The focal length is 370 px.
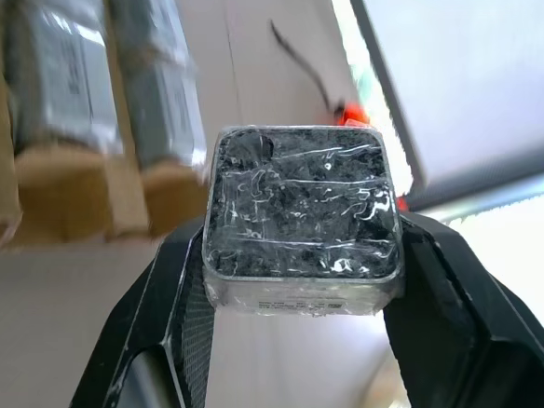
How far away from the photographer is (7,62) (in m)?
0.11

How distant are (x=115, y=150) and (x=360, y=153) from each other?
84 mm

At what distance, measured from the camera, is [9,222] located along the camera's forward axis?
0.323 ft

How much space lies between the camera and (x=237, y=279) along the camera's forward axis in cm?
7.4

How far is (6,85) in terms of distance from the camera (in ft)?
0.35

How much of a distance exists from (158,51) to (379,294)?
138 millimetres

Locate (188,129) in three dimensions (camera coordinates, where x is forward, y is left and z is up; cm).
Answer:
(15.7, 3.6, 3.2)

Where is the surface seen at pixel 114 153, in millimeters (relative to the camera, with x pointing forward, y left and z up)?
(125, 55, 18)

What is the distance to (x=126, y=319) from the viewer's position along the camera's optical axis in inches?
2.45

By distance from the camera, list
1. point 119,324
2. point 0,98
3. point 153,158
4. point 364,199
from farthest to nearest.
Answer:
point 153,158, point 0,98, point 364,199, point 119,324

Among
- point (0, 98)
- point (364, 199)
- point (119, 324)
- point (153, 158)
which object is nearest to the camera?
point (119, 324)

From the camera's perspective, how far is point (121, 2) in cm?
16.0

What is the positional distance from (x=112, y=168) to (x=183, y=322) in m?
0.08

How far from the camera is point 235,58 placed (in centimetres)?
31.9

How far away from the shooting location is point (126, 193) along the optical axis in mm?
130

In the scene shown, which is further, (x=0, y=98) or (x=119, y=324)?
(x=0, y=98)

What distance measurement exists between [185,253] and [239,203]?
0.02 metres

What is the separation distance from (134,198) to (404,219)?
3.73 inches

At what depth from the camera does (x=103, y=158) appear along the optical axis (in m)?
0.12

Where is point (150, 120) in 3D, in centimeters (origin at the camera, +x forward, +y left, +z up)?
(14.7, 4.9, 3.4)

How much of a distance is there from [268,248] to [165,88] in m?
0.11

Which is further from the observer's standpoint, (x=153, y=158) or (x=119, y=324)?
(x=153, y=158)
